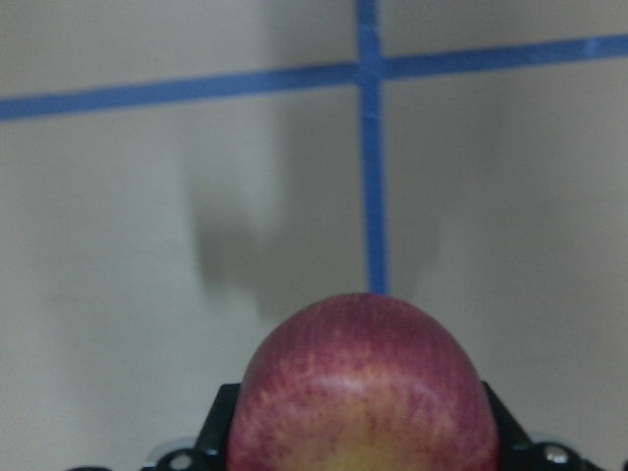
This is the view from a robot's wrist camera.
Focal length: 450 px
In terms of distance from the camera, does the spot at (18, 25) exceed the spot at (21, 441)? Reply YES or NO. Answer: NO
What's the depth of the spot at (80, 31) in this frame? Roughly is fine. Answer: 20 cm
So how far away from us is the spot at (399, 368) in this picture? Roughly is fine. Answer: 12 cm
Let me know the depth of the spot at (189, 89). Roughly is fine. Answer: 21 cm
Tell me how far into the scene the spot at (324, 36) sits, measured from the camera. Roughly is fine. Answer: 20 cm
Any idea how far the spot at (339, 130) is from the spot at (189, 89)? Roughly is fine. Answer: 7 cm
What depth would a depth sensor at the camera report for the spot at (339, 130)? Roughly is fine. Answer: 21 cm
